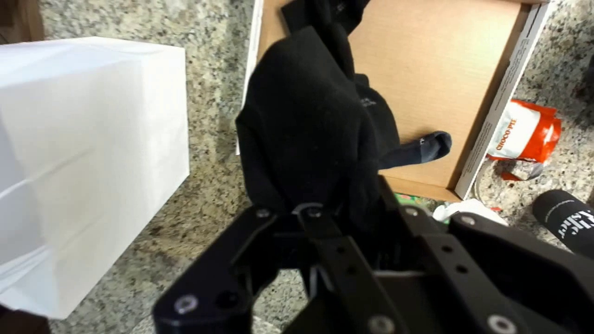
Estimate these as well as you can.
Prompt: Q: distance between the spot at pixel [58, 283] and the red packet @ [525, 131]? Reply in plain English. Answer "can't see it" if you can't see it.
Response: Around 0.643 m.

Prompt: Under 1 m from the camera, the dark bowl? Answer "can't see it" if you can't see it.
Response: can't see it

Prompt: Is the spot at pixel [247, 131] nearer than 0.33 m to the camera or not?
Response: yes

